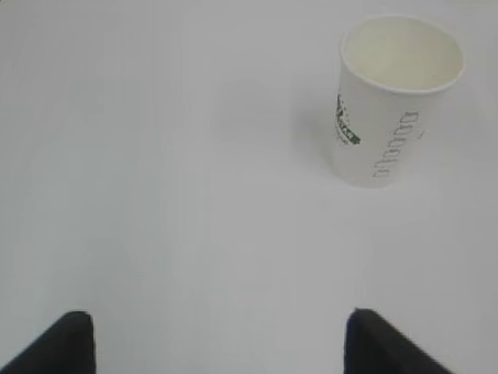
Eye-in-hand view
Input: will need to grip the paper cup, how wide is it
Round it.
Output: 7 cm
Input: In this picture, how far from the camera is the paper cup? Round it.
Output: 42 cm
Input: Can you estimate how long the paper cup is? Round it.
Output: 13 cm
